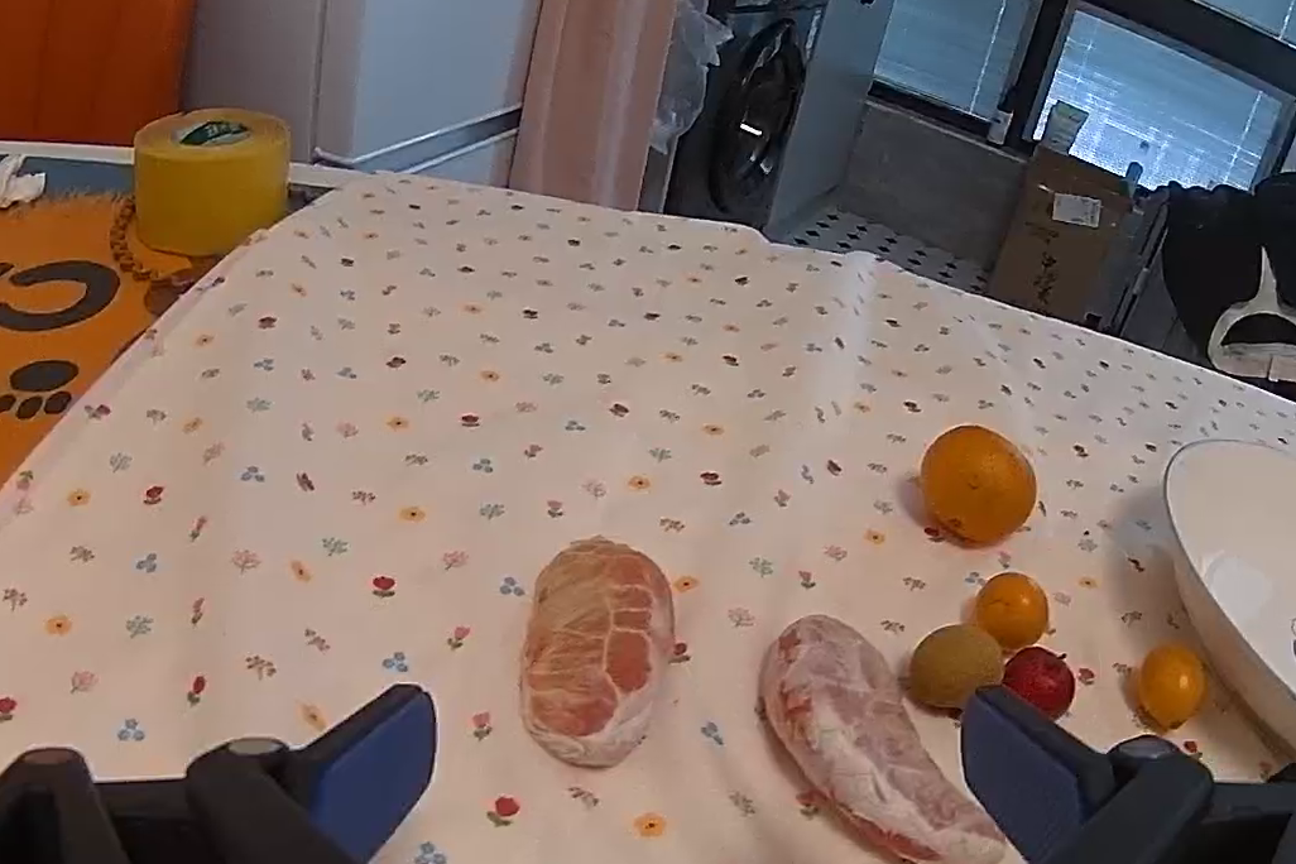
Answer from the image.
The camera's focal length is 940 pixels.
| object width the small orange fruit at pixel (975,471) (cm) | 4.5 |
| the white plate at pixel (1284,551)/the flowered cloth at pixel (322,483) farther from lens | white plate |
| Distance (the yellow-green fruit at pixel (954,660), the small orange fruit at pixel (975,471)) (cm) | 8.5 |
